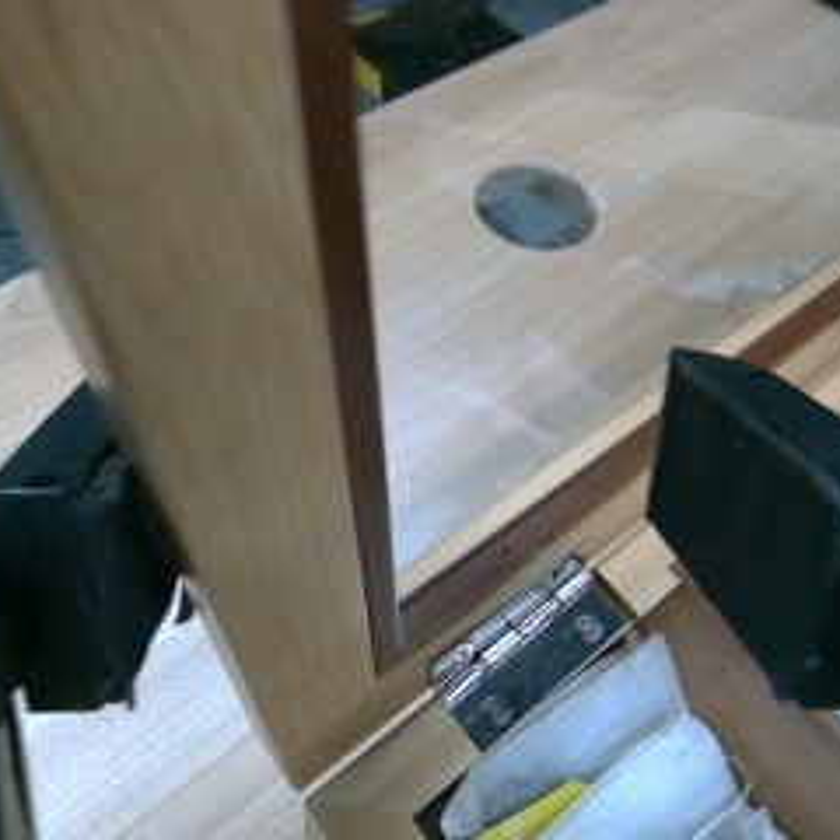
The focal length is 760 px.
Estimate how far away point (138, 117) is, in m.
0.050
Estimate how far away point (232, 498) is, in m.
0.075
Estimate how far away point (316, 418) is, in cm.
7.4
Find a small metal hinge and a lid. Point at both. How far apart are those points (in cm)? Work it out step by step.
Small metal hinge: pixel (565, 621), depth ≈ 13.8 cm
Lid: pixel (694, 173), depth ≈ 32.7 cm
Offset in the image plane ≈ 17.7 cm
Depth offset = 32.7 − 13.8 = 18.9 cm
Distance = √(offset in the image plane² + depth offset²) = √(17.7² + 18.9²) = 25.9 cm
